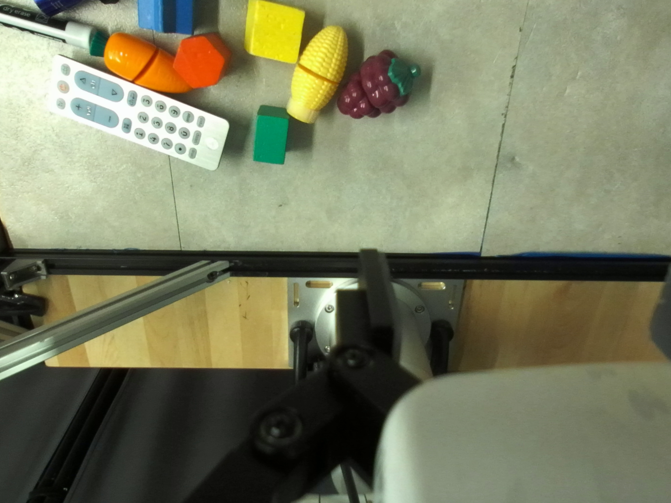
To place the yellow block at (274, 23) at the remote at (94, 98), the robot would have to move it horizontally to the left in the image.
Horizontally in the image, the yellow block at (274, 23) is, relative to the marker at (69, 32), to the right.
